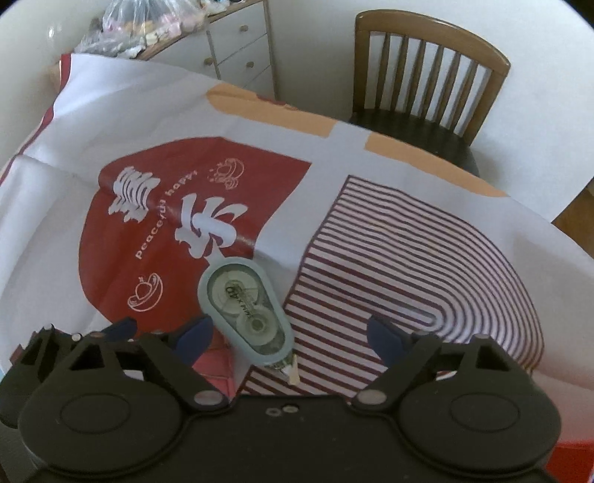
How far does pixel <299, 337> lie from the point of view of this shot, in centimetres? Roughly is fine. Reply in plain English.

From the viewpoint of this photo, pixel <299, 337> is 18 cm away.

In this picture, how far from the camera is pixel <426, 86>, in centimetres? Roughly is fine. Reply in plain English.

The camera sees pixel <426, 86> at a depth of 67 cm.

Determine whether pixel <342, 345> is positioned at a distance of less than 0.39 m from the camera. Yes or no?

yes

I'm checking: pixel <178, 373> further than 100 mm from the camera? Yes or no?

no

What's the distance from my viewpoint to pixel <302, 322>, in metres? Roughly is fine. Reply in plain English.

Along the camera's viewing axis, pixel <302, 322> is 0.18 m out.

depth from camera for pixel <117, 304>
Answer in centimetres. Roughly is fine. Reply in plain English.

Pixel <117, 304> has a depth from the camera of 20 cm.

